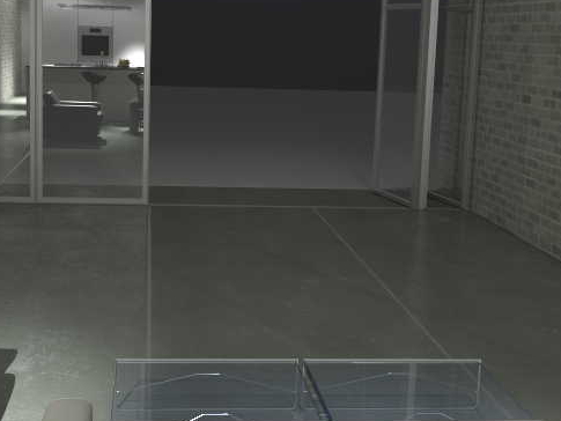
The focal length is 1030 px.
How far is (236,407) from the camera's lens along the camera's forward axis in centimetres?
401

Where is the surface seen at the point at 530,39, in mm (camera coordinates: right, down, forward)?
(2147, -1468, 8901)

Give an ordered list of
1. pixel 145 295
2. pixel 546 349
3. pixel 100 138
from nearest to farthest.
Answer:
pixel 546 349 → pixel 145 295 → pixel 100 138

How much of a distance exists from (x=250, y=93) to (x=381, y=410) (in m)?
25.4

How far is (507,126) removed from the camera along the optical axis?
9441 millimetres

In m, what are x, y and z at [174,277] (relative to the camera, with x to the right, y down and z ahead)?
(-0.75, 0.47, 7.16)

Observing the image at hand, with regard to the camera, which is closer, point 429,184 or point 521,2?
point 521,2

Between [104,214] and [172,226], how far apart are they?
808 mm

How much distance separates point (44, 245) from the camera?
8.01m

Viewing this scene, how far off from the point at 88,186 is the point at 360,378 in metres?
6.04

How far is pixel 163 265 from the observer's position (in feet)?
24.6

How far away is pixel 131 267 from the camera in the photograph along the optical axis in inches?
291

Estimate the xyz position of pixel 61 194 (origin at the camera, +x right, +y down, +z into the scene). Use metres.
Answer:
(-2.13, -0.15, 9.93)

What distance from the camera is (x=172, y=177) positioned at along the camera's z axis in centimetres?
1197

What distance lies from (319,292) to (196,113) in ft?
48.2

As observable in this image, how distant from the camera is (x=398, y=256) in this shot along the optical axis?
8134 millimetres

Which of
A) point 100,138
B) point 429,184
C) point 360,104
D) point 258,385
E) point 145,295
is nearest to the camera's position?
point 258,385

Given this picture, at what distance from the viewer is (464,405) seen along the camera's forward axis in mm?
4136

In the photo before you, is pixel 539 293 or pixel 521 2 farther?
pixel 521 2

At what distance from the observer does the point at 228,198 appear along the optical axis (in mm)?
10626

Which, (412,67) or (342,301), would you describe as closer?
(342,301)

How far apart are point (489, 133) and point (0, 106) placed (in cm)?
469

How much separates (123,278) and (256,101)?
1898 cm
